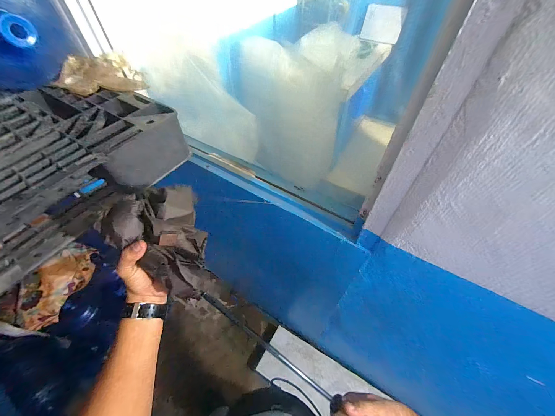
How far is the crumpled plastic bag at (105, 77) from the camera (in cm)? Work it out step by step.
Edges: (52, 83), (143, 77)
Real size ~ 23.9 cm
Size in pixels = sqrt((143 - 52)**2 + (83 - 77)**2) = 91 px
Focal length ~ 230 px
Distance = focal length * real size / size in pixels = 230 * 23.9 / 91 = 60.4 cm
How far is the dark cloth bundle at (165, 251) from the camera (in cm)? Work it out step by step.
Edges: (178, 185), (179, 298)
Real size ~ 18.2 cm
Size in pixels = sqrt((179 - 178)**2 + (298 - 185)**2) = 113 px
Distance = focal length * real size / size in pixels = 230 * 18.2 / 113 = 37.0 cm
